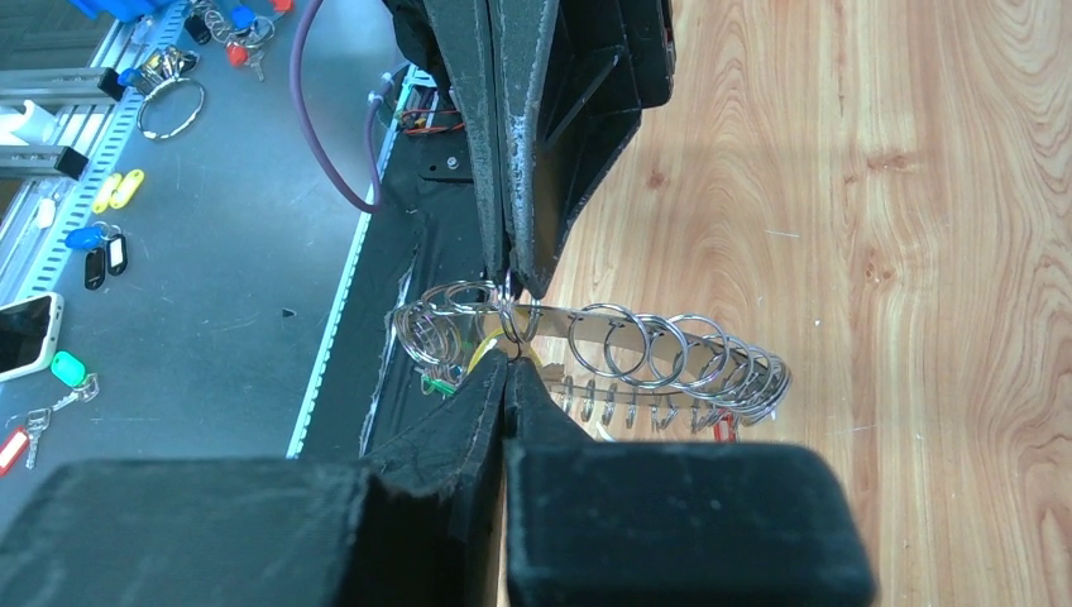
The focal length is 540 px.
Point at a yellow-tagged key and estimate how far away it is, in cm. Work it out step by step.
Location: (132, 182)
Edges: (113, 208), (139, 169)
Size in pixels = √((139 − 113)² + (208 − 169)²) = 47 px
Physical size ≈ 5.0 cm
Distance = focal length × physical size ÷ size in pixels = 540 × 5.0 ÷ 47 = 57.4 cm
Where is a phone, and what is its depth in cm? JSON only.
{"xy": [32, 315], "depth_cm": 53.1}
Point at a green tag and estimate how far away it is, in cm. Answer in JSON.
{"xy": [68, 369], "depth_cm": 50.2}
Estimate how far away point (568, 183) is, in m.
0.154
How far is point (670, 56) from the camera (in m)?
0.167
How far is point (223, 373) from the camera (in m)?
0.467
